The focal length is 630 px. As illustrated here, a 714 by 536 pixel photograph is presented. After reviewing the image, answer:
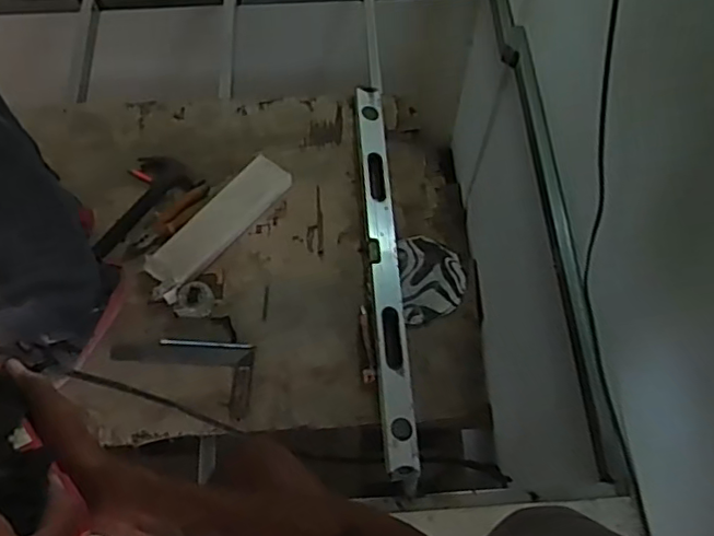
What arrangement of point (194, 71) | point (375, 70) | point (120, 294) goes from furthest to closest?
point (194, 71) → point (375, 70) → point (120, 294)

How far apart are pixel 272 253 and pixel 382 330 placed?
25.7 centimetres

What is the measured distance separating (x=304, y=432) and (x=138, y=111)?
0.745 m

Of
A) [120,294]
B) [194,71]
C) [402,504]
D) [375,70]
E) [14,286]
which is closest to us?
[14,286]

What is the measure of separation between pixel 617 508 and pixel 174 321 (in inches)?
31.44

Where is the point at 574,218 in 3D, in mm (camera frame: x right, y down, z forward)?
(411, -94, 1191)

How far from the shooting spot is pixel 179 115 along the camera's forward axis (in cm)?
129.7

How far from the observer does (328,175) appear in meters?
1.269

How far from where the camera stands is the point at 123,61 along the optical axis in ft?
5.784

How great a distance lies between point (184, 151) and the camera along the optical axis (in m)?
1.241

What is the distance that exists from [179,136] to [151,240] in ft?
0.758

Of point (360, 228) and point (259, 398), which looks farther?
point (360, 228)

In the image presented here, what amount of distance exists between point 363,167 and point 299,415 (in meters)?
0.491

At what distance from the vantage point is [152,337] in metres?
1.110

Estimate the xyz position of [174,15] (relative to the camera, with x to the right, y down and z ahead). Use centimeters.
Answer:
(-48.0, -66.3, 166.1)

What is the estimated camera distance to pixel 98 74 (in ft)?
5.895

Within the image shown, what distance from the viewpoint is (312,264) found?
45.93 inches

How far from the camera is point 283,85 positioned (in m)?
1.423

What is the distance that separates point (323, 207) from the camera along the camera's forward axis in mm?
1233

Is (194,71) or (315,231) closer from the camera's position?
(315,231)

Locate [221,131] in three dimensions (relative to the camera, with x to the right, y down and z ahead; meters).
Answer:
(-0.276, -0.277, 1.283)

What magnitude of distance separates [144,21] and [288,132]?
71.5cm
